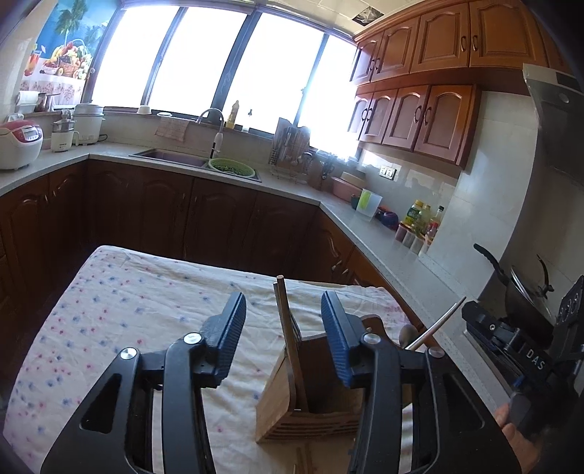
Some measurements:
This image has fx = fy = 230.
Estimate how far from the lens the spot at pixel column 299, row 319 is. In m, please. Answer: Roughly 0.426 m.
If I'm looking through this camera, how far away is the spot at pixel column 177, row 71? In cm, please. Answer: Roughly 135.0 cm.
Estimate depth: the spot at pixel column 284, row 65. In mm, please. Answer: Roughly 1491 mm.
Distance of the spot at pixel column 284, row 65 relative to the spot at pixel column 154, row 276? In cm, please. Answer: Roughly 192.0 cm.
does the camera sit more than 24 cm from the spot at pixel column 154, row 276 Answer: Yep.
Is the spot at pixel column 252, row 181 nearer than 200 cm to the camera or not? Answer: Yep.
